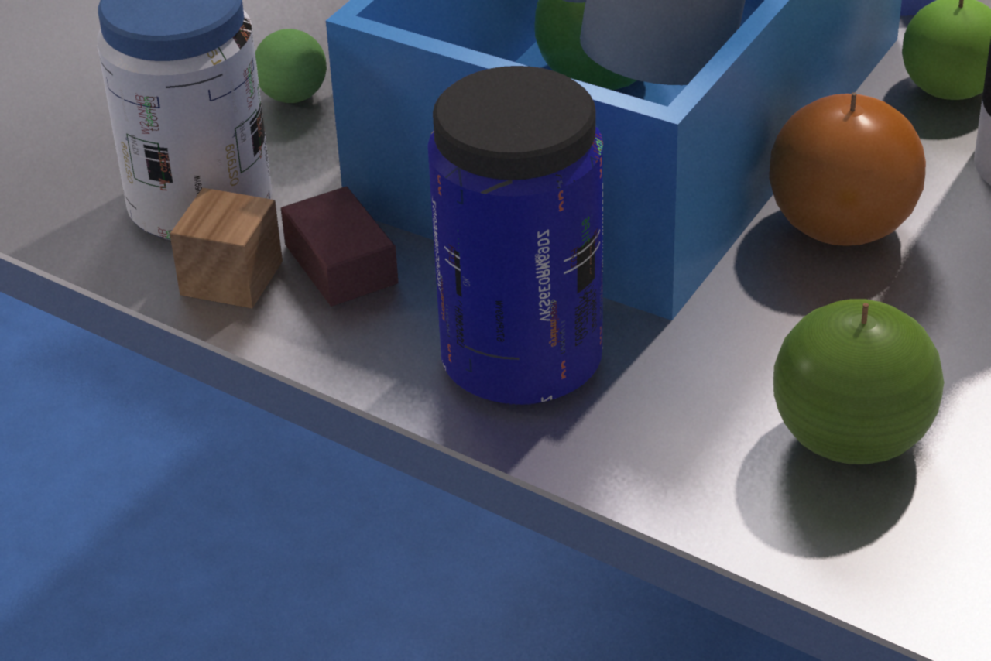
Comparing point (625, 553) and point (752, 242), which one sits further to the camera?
point (752, 242)

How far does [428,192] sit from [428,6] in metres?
0.108

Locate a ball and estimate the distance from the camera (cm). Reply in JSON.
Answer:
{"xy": [290, 66], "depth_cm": 119.5}

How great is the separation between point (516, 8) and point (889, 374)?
396mm

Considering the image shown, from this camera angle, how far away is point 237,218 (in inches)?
42.17

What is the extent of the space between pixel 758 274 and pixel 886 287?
6.6 cm

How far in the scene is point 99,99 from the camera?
123.4 centimetres

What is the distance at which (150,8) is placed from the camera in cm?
106.1

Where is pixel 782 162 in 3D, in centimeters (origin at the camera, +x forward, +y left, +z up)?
(107.6, -14.7, 8.7)

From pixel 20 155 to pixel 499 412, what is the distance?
0.355 metres

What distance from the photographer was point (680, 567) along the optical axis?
37.12 inches

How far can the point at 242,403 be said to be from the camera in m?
2.243

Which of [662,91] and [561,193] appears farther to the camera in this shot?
[662,91]

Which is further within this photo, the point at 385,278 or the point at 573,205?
the point at 385,278

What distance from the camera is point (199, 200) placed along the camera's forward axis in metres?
1.085

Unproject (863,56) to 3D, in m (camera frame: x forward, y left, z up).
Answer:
(1.208, -0.213, 0.158)

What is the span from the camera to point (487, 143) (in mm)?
925

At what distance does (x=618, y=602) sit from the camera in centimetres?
200.6
